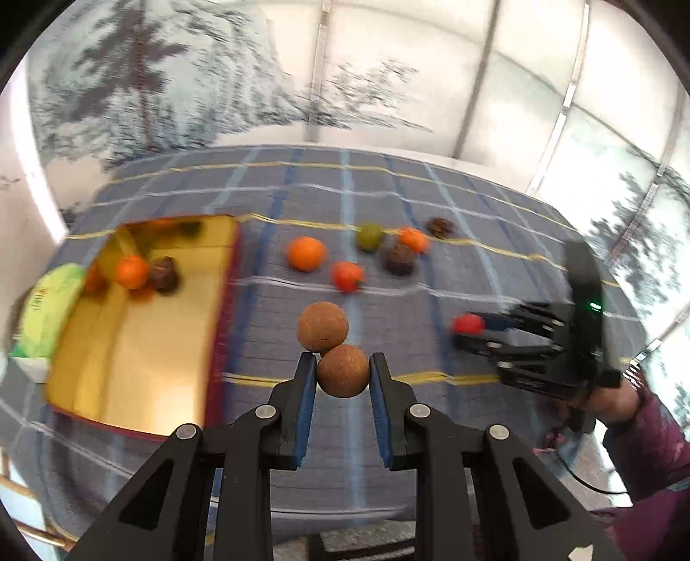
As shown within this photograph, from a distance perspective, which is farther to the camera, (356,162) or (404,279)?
(356,162)

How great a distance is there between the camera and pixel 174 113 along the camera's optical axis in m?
0.496

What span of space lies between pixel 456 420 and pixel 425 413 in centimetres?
16.7

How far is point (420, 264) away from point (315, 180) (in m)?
0.253

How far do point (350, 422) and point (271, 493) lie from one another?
85mm

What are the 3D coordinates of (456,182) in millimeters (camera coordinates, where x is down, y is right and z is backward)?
(-258, 266, -545)

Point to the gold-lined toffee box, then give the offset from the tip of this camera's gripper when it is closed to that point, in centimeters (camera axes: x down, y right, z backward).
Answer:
[142,345], offset (1.9, -20.2, -7.6)

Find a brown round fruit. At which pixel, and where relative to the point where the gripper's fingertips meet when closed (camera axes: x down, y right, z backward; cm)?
[343,370], offset (-0.4, 0.1, 2.7)

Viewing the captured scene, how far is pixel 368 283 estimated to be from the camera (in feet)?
0.971

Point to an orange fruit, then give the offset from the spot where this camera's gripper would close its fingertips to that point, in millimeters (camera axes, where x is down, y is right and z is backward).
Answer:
(131,272), offset (-57, -234, -93)

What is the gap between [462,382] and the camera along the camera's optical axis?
0.227 metres

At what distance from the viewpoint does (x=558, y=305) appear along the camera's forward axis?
0.215 meters

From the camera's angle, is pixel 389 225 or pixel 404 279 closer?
pixel 404 279

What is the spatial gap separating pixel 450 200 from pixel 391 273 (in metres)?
0.273

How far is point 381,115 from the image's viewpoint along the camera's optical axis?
26.08 inches

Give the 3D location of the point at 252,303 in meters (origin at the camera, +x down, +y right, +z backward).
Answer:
(0.011, -0.091, -0.257)

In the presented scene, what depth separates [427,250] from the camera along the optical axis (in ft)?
1.139

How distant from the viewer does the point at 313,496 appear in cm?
15.1

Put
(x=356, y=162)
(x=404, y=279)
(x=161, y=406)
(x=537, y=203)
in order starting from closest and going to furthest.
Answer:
1. (x=161, y=406)
2. (x=404, y=279)
3. (x=356, y=162)
4. (x=537, y=203)

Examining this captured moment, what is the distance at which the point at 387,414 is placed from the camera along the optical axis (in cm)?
7.7
